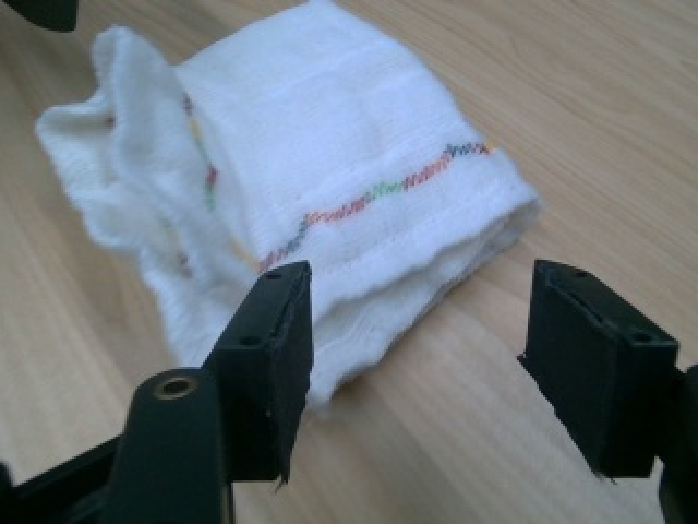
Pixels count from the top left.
Judging by eye, the surface at column 197, row 92 is 18 cm from the camera.
The extra depth of the surface at column 363, row 230 over the surface at column 611, row 444 is 8 cm.
The range from the camera to the surface at column 245, row 383 is 7 cm.
The distance of the surface at column 363, row 230 from the surface at column 437, row 184 is about 3 cm.
The distance between the lens and the surface at column 437, row 184 is 16 cm.
The surface at column 426, row 164 appears at a camera distance of 16 cm.
From where the picture was taken, the surface at column 380, row 167 is about 16 cm away.
